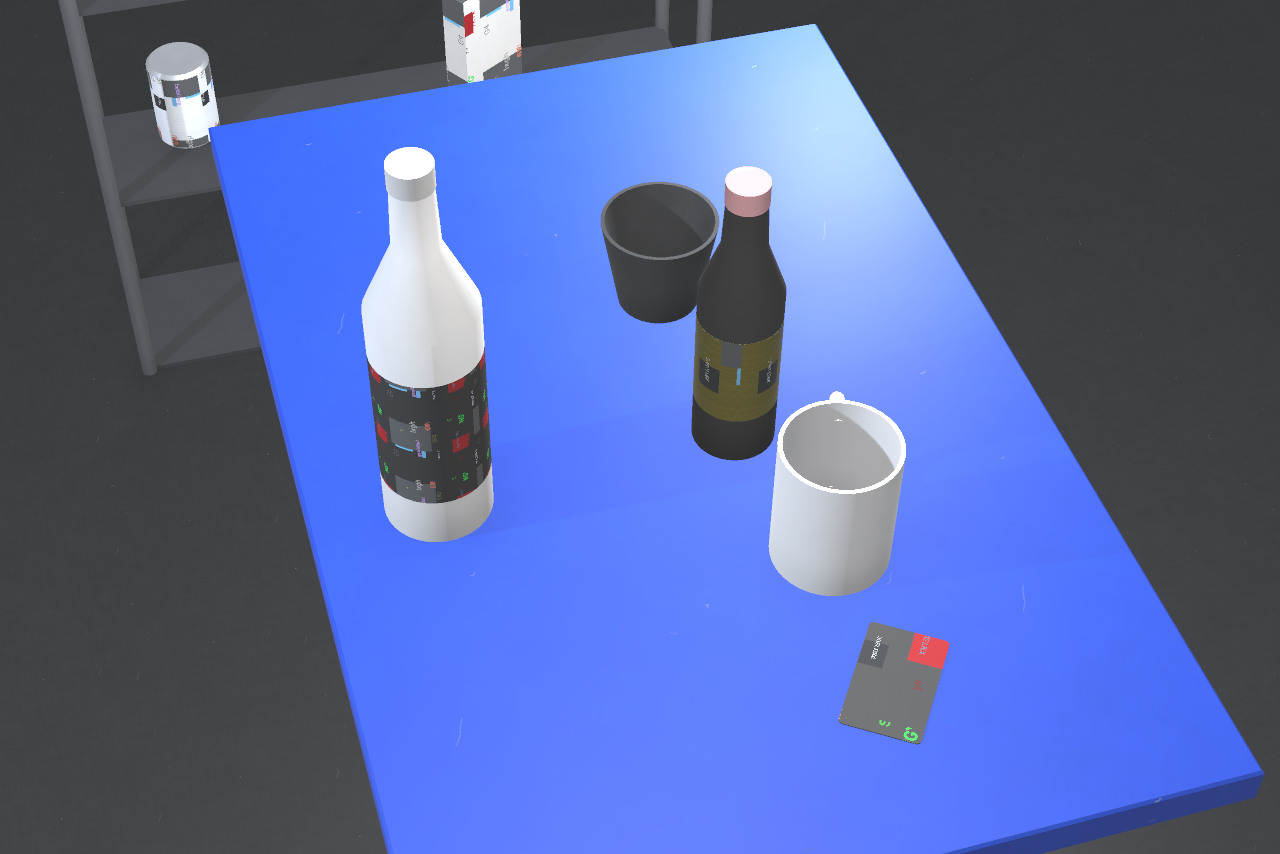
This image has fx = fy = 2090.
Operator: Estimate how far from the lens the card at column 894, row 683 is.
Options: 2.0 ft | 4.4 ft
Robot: 4.4 ft
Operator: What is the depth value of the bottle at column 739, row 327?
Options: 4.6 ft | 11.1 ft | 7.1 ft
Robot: 4.6 ft
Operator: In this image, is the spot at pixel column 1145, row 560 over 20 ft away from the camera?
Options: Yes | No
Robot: No
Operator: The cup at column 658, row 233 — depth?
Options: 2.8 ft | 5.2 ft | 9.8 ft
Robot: 5.2 ft
